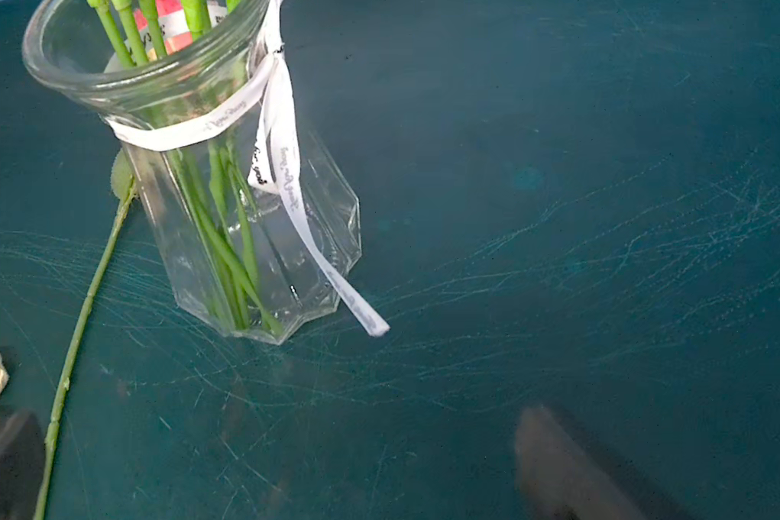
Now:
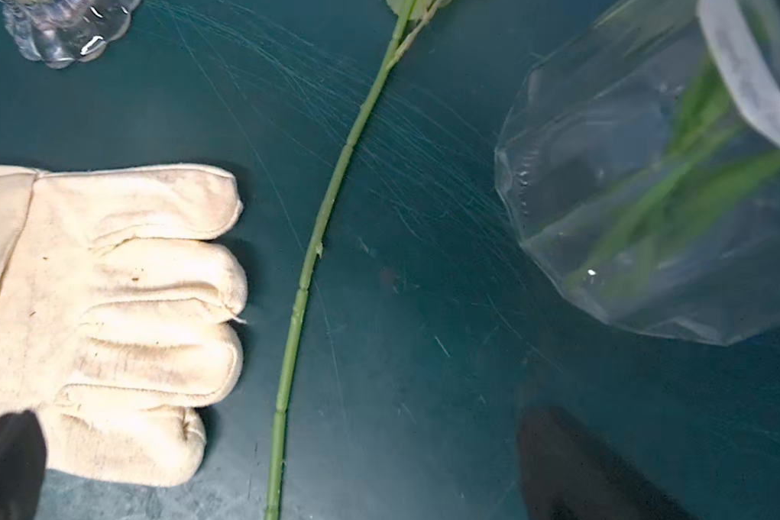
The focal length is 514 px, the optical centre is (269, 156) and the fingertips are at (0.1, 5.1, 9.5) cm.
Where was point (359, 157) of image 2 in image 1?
[99, 304]
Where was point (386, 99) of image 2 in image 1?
[118, 257]
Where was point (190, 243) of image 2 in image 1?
out of view
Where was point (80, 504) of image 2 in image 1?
out of view
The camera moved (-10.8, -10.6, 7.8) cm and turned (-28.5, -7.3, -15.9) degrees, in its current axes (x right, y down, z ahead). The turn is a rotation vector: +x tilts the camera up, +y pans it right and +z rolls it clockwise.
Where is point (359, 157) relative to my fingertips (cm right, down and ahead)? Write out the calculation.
In image 1: (99, 304)
Lens distortion: small
With the camera's turn undone = (99, 304) rotated by (28.5, 7.3, 15.9) degrees = (172, 3)
Disparity in x = 172 − 359 = -187 px
Pixels from centre = 172 − 269 = -97 px
Depth = (focal length × move right − pixels from centre × move ahead) / disparity = (514 × (-10.8) − (-97) × 7.8) / (-187) = (-5551.2 − (-756.6)) / (-187) = -4794.6 / (-187) = 25.6 cm
Right of the camera = (x − centre x) × depth / focal length = (359 − 269) × 25.6 / 514 = 4.5 cm
Down from the camera = (y − centre y) × depth / focal length = (157 − 156) × 25.6 / 514 = 0.0 cm
Offset = (right, down, depth) − fingertips = (4.5, 0.0, 25.6) − (0.1, 5.1, 9.5) = (4.4, -5.1, 16.1) cm
Between the fingers? no
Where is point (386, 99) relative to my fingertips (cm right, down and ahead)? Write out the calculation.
In image 1: (118, 257)
Lens distortion: small
With the camera's turn undone = (118, 257) rotated by (28.5, 7.3, 15.9) degrees = (197, -39)
Disparity in x = 197 − 386 = -189 px
Pixels from centre = 197 − 269 = -72 px
Depth = (focal length × move right − pixels from centre × move ahead) / disparity = (514 × (-10.8) − (-72) × 7.8) / (-189) = (-5551.2 − (-561.6)) / (-189) = -4989.6 / (-189) = 26.4 cm
Right of the camera ≈ 6.0 cm
Down from the camera ≈ -2.7 cm
Offset = (right, down, depth) − fingertips = (6.0, -2.7, 26.4) − (0.1, 5.1, 9.5) = (5.9, -7.8, 16.9) cm
Between the fingers? no
